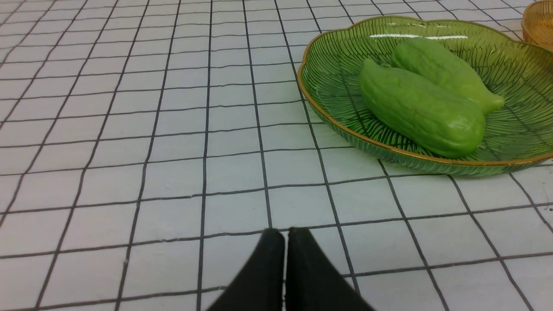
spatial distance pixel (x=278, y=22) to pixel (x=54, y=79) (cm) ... 28
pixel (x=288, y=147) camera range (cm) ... 34
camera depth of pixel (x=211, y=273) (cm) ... 25
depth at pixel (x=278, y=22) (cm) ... 53
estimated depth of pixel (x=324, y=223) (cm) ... 28
